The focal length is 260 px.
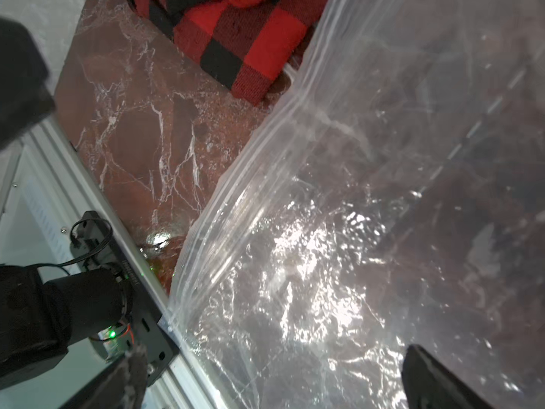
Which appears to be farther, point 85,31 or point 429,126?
point 85,31

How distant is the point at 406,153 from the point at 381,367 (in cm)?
14.0

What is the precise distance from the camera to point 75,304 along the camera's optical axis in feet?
0.796

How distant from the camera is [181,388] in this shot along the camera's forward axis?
271 millimetres

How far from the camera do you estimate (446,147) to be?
157 millimetres

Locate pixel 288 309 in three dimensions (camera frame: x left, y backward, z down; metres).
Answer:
(-0.014, -0.211, 0.082)

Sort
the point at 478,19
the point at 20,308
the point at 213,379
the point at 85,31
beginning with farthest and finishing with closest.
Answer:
the point at 85,31 → the point at 213,379 → the point at 20,308 → the point at 478,19

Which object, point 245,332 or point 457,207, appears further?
point 245,332

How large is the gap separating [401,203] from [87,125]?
381 mm

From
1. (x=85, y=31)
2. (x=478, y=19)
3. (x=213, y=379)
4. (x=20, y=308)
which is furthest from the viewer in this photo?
(x=85, y=31)

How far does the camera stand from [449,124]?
6.13 inches

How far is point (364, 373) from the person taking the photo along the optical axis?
7.23 inches

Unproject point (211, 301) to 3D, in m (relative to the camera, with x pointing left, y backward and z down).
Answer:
(0.059, -0.250, 0.089)

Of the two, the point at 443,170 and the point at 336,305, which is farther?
the point at 336,305

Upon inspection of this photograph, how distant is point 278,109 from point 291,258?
115 millimetres

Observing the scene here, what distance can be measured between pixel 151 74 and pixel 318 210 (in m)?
0.229

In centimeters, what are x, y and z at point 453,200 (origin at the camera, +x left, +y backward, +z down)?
(-11.2, -15.6, -0.2)

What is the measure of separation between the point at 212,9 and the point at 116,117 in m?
0.177

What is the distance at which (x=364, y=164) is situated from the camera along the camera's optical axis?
18.0 cm

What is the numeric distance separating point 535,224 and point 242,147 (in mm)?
203

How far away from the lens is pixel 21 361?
0.629 feet

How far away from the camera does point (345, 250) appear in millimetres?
188

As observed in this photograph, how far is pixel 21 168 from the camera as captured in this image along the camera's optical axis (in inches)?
16.69
